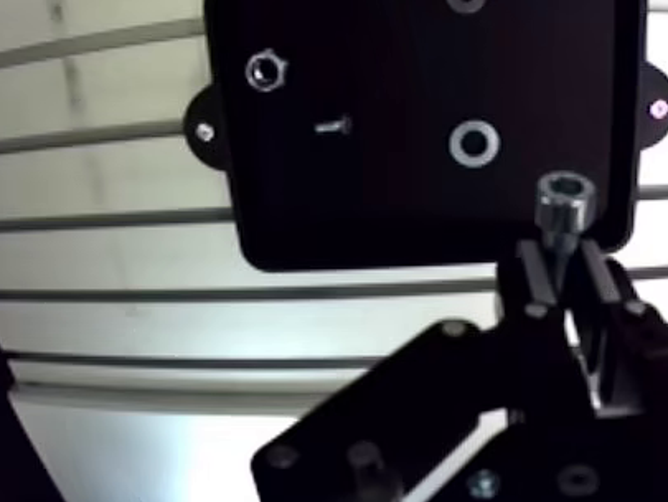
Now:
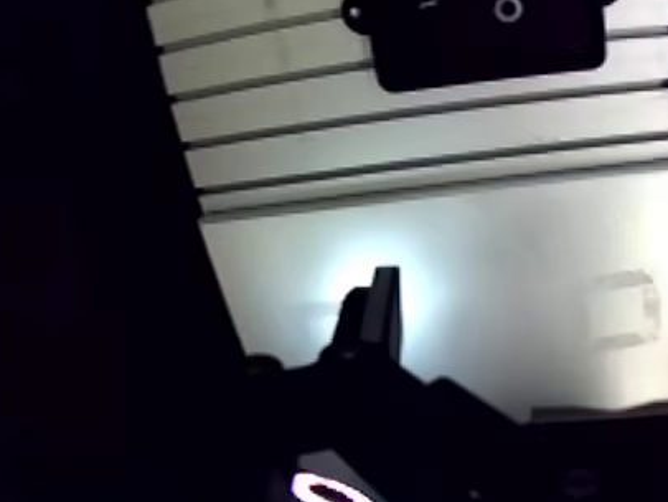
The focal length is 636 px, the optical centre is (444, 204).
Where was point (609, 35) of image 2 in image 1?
[641, 195]
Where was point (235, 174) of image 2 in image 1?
[49, 343]
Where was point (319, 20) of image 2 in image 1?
[151, 136]
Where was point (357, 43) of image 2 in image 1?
[210, 180]
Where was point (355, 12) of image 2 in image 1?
[205, 130]
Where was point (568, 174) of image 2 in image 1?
hidden
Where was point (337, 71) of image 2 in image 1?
[181, 221]
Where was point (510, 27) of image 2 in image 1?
[474, 175]
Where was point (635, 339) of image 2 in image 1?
out of view
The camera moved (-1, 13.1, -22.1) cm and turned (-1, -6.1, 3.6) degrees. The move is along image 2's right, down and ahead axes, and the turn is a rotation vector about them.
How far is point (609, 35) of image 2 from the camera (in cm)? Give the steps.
Match in image 1: (641, 195)
Lens distortion: too large to triangulate
Depth ≈ 53.8 cm
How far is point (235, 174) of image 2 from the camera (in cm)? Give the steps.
Match in image 1: (49, 343)
Lens distortion: too large to triangulate
Depth ≈ 60.4 cm
